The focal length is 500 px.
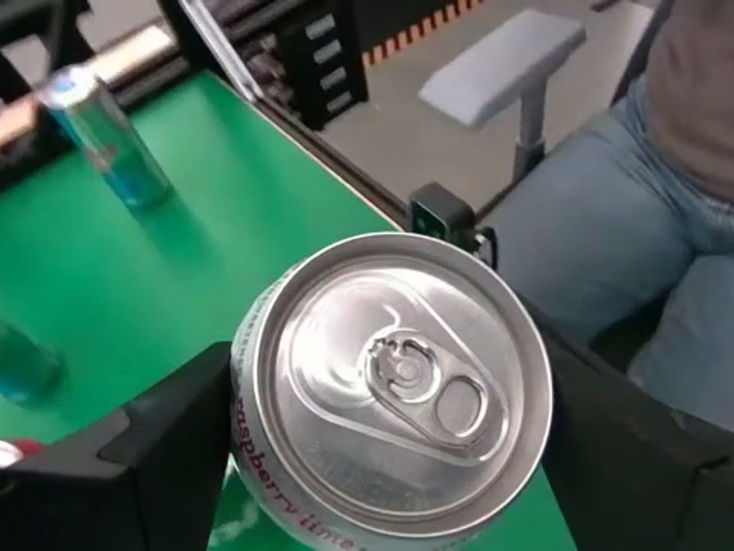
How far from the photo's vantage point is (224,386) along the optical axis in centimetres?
8.9

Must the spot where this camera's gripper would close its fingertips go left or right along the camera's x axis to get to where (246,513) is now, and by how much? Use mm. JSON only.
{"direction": "left", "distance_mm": 62}

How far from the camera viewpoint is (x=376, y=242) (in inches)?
3.82

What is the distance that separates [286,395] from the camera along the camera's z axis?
0.083 m

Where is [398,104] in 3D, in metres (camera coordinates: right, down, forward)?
(0.106, -0.591, 1.730)

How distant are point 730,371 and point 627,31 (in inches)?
65.30

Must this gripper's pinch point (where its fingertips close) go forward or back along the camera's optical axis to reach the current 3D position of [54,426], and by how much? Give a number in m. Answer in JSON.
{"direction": "forward", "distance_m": 0.266}

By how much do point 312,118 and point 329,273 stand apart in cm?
72.3

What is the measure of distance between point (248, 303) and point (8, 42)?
0.664 meters

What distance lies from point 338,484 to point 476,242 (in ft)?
1.016

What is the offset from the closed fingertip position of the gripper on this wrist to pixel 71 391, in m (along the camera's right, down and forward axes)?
(-0.248, 0.075, 0.282)

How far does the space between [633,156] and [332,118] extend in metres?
0.429

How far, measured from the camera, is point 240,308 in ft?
1.355

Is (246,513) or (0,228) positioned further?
(0,228)

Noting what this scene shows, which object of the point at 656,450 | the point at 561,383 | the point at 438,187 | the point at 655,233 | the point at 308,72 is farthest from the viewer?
the point at 308,72

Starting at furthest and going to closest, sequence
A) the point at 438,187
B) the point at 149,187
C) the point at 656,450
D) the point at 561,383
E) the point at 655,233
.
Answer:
the point at 655,233 → the point at 149,187 → the point at 438,187 → the point at 561,383 → the point at 656,450

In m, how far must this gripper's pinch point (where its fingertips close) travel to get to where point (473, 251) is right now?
0.288

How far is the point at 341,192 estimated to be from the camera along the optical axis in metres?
0.470

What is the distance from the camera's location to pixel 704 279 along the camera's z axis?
1.893ft

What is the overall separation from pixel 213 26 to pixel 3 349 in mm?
411

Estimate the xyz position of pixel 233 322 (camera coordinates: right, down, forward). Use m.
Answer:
(-0.112, 0.039, 0.406)

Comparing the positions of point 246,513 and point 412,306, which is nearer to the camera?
point 412,306

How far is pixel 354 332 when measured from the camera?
89mm

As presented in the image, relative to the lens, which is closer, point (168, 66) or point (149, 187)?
point (149, 187)

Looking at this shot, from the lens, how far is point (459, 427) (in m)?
0.085

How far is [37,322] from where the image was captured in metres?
0.438

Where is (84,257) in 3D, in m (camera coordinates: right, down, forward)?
(-0.281, -0.018, 0.474)
